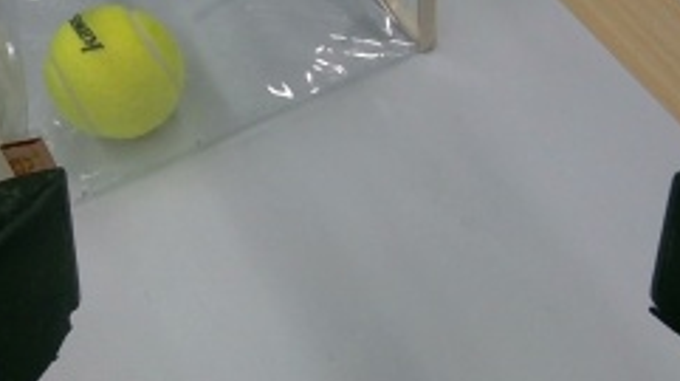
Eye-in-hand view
Input: Let's figure out how wide the yellow-green tennis ball is. [centimetres] Format: JSON
Output: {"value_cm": 6.6}
